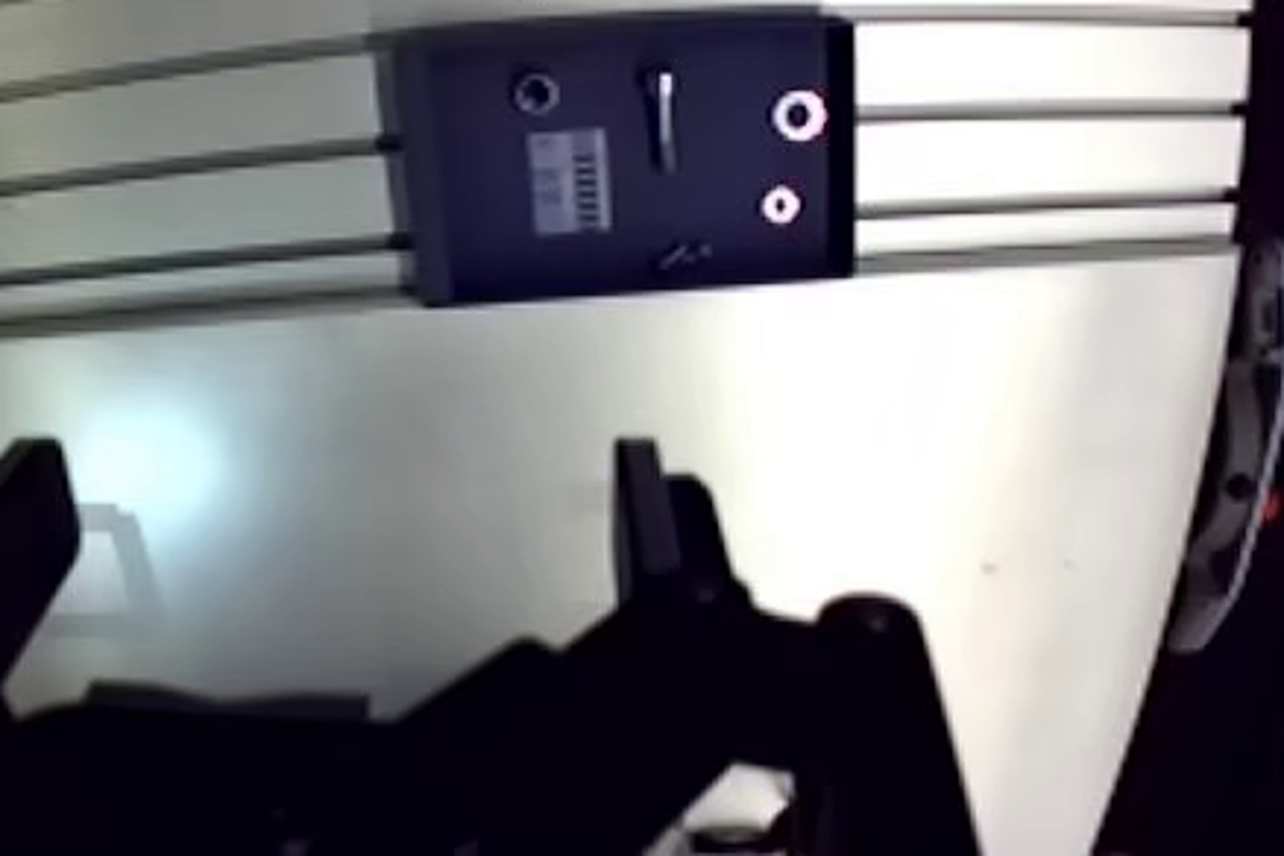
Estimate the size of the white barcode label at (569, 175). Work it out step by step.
Physical size ≈ 5.0 cm
Edge pixels: (566, 130), (573, 232)
Apparent size = √((573 - 566)² + (232 - 130)²) = 102 px
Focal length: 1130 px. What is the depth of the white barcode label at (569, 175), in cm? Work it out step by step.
Depth = focal length · physical size / apparent size = 1130 · 5.0 / 102 = 55.4 cm
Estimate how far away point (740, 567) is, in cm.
61.4
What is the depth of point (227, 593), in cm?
62.5
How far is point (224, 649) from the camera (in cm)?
64.1
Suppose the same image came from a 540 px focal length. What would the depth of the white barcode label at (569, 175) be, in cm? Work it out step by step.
Depth = focal length · physical size / apparent size = 540 · 5.0 / 102 = 26.5 cm
